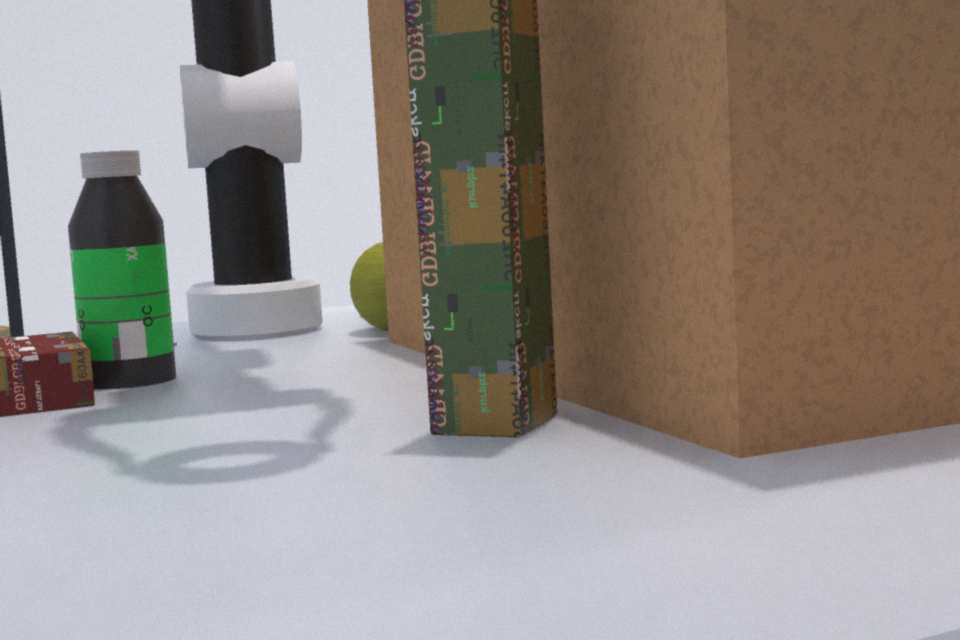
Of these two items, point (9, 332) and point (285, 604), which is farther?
point (9, 332)

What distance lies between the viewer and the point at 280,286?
0.835m

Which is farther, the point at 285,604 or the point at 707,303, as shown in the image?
the point at 707,303

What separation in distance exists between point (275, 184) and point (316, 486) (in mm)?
450

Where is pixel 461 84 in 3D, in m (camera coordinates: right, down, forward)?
(-0.007, -0.088, 0.479)

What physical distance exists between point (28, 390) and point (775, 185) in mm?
363

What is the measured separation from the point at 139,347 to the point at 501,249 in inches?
10.32

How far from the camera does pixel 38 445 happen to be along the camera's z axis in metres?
0.527

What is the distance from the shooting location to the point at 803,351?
44.3 centimetres

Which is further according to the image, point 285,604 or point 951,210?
point 951,210

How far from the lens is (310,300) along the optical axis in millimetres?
852

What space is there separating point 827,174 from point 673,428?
10.8 centimetres

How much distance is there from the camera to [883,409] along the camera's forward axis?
0.458 metres

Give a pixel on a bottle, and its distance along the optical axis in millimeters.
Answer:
[121,275], 657 millimeters

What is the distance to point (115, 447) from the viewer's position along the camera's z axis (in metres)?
0.514

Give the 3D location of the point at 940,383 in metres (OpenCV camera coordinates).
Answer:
(0.167, 0.023, 0.467)

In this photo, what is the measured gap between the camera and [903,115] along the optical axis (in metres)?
0.450

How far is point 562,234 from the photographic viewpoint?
54.8 cm
